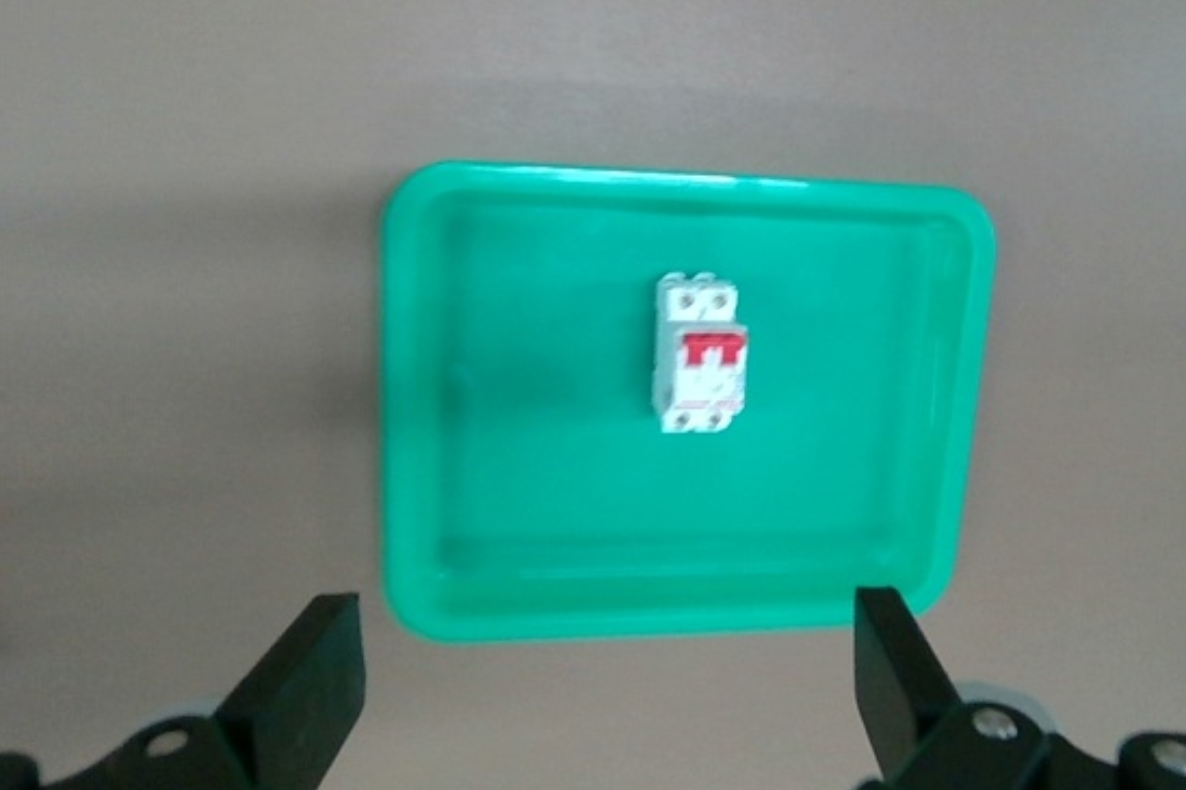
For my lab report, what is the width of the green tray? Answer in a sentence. The physical width of the green tray comes out to 32.7 cm.
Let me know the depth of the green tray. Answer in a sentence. Looking through the camera, the green tray is about 48.1 cm away.
